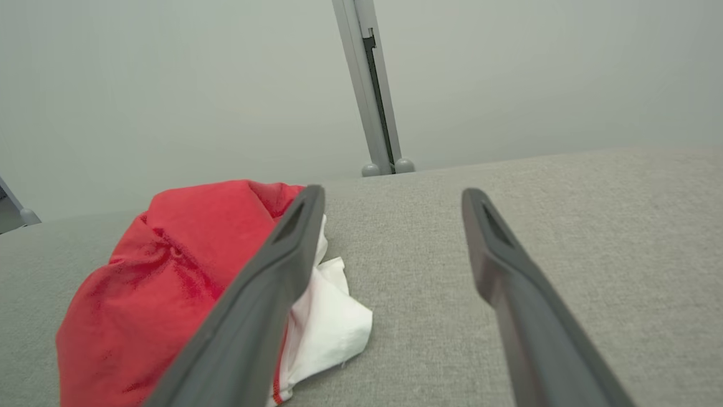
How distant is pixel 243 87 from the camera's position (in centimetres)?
68.5

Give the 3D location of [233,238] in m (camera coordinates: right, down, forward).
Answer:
(-0.071, 0.019, 0.206)

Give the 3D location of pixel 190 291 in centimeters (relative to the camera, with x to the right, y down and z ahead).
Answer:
(-8.7, 4.5, 19.1)

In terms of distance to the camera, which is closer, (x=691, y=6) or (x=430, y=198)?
(x=430, y=198)

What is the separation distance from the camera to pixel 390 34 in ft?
1.914

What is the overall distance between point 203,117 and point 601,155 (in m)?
0.710

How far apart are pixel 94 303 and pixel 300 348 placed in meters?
0.105

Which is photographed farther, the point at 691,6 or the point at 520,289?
the point at 691,6

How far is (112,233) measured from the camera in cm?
45.0

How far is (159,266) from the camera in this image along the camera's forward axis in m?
0.196

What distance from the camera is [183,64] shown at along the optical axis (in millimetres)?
683

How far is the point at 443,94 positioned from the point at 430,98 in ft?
0.081

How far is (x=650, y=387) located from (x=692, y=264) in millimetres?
102

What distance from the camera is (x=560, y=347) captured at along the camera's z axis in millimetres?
59

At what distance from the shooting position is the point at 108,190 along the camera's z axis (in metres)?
0.905

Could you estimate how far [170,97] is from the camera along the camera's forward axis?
2.391 feet

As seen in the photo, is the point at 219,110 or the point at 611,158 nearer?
the point at 611,158

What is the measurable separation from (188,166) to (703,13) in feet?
3.302

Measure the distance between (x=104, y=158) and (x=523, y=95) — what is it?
36.27 inches

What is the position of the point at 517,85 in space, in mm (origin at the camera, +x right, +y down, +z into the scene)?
(276, -209, 586)

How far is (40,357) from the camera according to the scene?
281 millimetres

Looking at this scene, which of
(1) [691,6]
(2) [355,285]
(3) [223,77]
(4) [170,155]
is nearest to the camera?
(2) [355,285]

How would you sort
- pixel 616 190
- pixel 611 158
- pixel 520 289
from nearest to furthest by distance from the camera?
pixel 520 289, pixel 616 190, pixel 611 158
